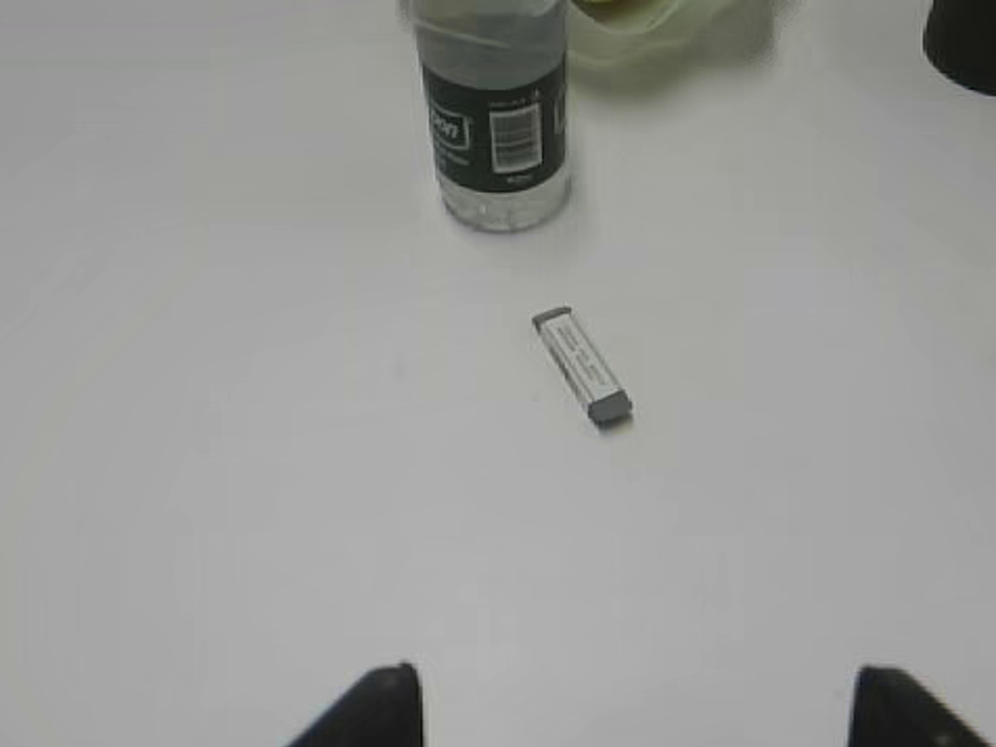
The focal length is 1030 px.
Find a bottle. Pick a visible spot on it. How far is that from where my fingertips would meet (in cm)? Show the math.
Where the fingertips would meet: pixel (630, 736), depth: about 12.0 cm
Bottle: pixel (492, 53), depth: about 38.4 cm
Ahead = object depth - fingertip depth = 38.4 - 12.0 = 26.4 cm
Right of the fingertips: about -4.6 cm
Down from the fingertips: about -18.5 cm
Distance = sqrt(ahead^2 + right^2 + down^2) = sqrt(26.4^2 + (-4.6)^2 + (-18.5)^2) = 32.6 cm
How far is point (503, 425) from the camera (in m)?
0.40
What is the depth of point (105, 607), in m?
0.36
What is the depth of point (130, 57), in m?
0.52
